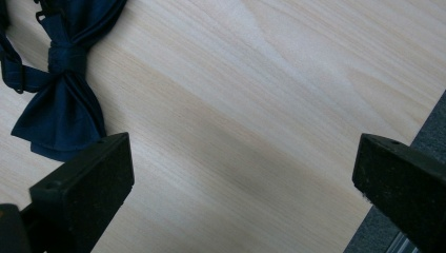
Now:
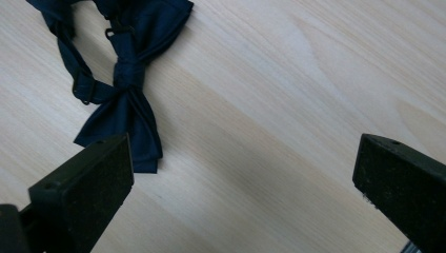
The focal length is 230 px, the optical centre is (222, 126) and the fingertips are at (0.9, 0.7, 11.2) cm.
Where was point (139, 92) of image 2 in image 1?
[79, 78]
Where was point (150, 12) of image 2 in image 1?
out of view
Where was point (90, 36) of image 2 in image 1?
[27, 24]
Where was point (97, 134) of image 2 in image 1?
[37, 124]
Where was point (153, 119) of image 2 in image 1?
[96, 105]
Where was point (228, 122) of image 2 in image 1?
[177, 104]
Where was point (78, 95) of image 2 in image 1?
[9, 83]
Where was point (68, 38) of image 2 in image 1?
[1, 27]
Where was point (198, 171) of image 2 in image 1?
[156, 160]
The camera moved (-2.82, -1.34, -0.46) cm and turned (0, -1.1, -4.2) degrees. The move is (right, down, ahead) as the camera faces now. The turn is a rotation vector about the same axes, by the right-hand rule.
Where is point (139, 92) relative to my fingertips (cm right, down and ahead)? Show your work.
In image 1: (79, 78)
Lens distortion: small
Corrected for the turn = (79, 78) rotated by (0, 1.1, 4.2) degrees = (89, 68)
Shift in x = 89 - 139 = -50 px
Pixels from centre = 89 - 222 = -133 px
Depth = (focal length * move right - pixels from centre * move ahead) / shift = (230 * (-2.82) - (-133) * (-0.46)) / (-50) = (-648.6 - 61.18) / (-50) = -709.78 / (-50) = 14.2 cm
Right of the camera = (x - centre x) * depth / focal length = (139 - 222) * 14.2 / 230 = -5.1 cm
Down from the camera = (y - centre y) * depth / focal length = (92 - 126) * 14.2 / 230 = -2.1 cm
From the fingertips = (right, down, depth) - fingertips = (-5.1, -2.1, 14.2) - (0.9, 0.7, 11.2) = (-6.0, -2.8, 3.0) cm
Would the fingertips close on that exact spot? no
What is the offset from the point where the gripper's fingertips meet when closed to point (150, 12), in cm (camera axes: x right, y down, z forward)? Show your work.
In image 1: out of view, so can't triangulate
Depth by eye ~ 13.9 cm
Right of the camera = (x - centre x) * depth / focal length = (150 - 222) * 13.9 / 230 = -4.4 cm
Down from the camera = (y - centre y) * depth / focal length = (12 - 126) * 13.9 / 230 = -6.9 cm
From the fingertips = (right, down, depth) - fingertips = (-4.4, -6.9, 13.9) - (0.9, 0.7, 11.2) = (-5.3, -7.6, 2.7) cm
Would the fingertips close on that exact spot? no
